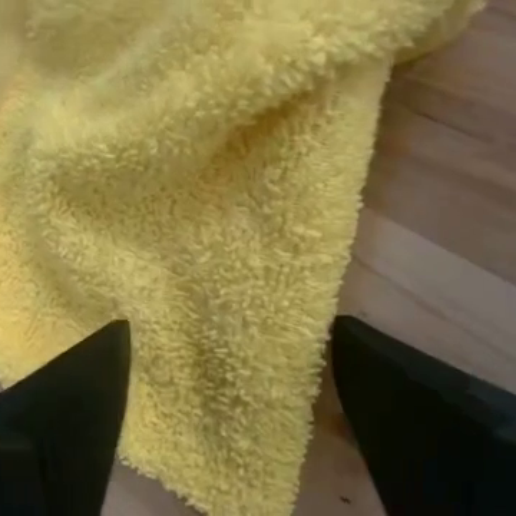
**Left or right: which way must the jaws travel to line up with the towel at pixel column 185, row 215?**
left

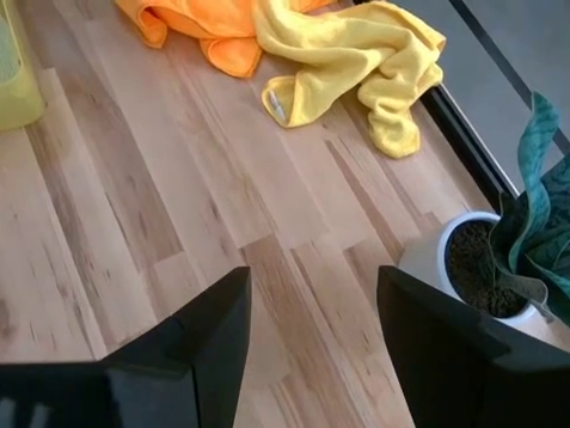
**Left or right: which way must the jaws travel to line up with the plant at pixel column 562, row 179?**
right

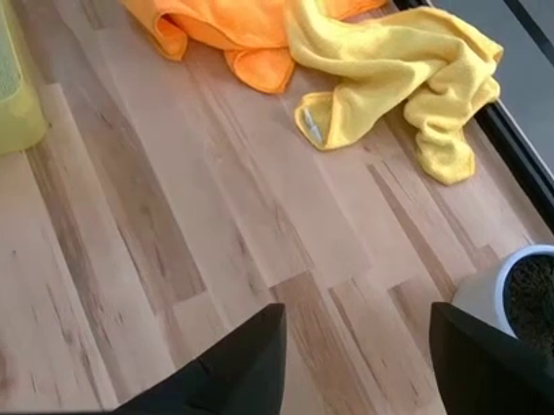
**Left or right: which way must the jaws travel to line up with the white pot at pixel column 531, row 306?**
right

